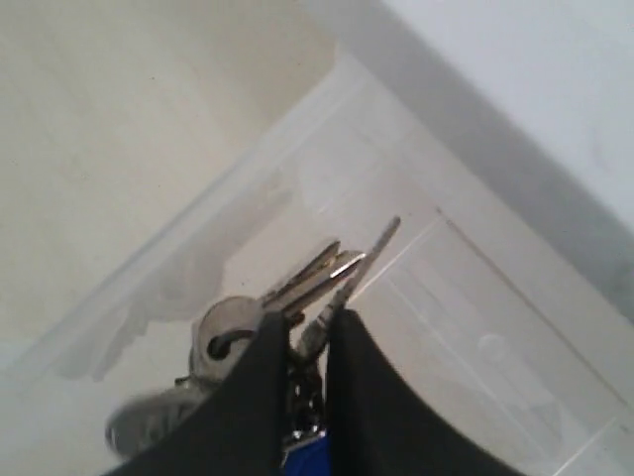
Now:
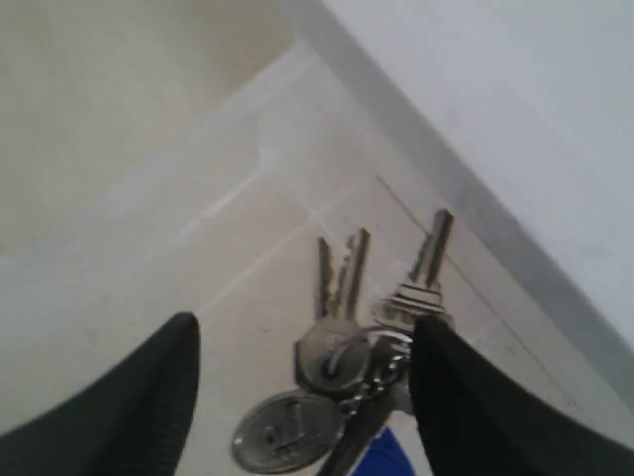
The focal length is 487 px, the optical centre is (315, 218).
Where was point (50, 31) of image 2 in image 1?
[75, 67]
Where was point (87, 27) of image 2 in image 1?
[113, 60]
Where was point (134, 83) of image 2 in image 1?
[162, 116]
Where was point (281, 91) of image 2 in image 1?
[319, 115]
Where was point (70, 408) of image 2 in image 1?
on the gripper
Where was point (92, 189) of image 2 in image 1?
[119, 232]
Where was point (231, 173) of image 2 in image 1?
[267, 207]
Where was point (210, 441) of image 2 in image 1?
out of view
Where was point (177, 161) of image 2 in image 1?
[209, 197]
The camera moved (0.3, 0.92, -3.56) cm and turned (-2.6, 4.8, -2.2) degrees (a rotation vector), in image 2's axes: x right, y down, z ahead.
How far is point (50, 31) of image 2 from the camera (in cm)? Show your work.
In image 1: (75, 67)
Lens distortion: small
Without the rotation = (75, 67) rotated by (2.6, -4.8, 2.2) degrees = (24, 24)
Shift in x = 24 − 50 = -26 px
Pixels from centre = 24 − 315 = -291 px
Depth = (focal length × move right − pixels from centre × move ahead) ÷ shift = (487 × 0.3 − (-291) × (-3.56)) ÷ (-26) = (146.1 − 1035.96) ÷ (-26) = -889.86 ÷ (-26) = 34.2 cm
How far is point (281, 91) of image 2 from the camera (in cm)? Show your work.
In image 1: (319, 115)
Lens distortion: small
Without the rotation = (319, 115) rotated by (2.6, -4.8, 2.2) degrees = (282, 91)
Shift in x = 282 − 281 = 1 px, too small to triangulate
Depth by eye ≈ 35.0 cm
